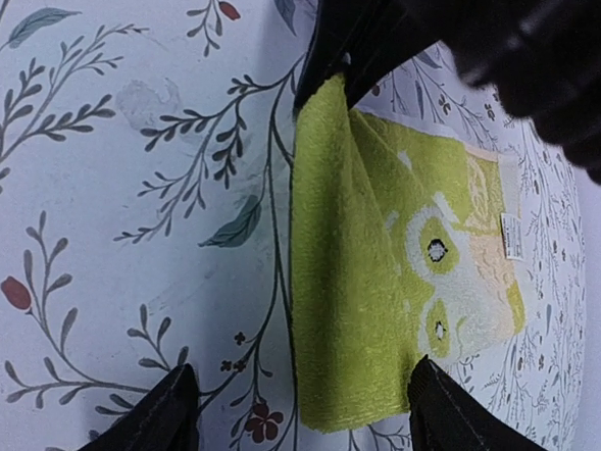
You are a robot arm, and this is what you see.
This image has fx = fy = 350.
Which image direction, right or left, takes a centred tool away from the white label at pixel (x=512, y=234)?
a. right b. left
b
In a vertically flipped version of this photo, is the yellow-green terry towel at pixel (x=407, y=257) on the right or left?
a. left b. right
b
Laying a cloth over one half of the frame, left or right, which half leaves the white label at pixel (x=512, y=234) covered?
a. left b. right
b
